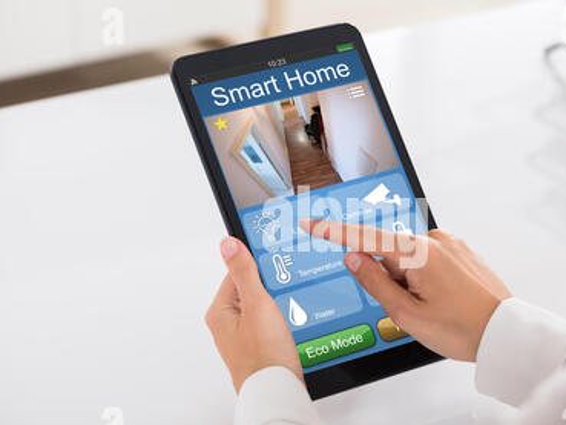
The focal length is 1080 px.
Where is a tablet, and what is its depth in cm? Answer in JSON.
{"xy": [310, 169], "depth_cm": 56.3}
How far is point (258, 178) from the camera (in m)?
0.55
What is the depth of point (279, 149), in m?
0.56
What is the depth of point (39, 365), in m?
0.56
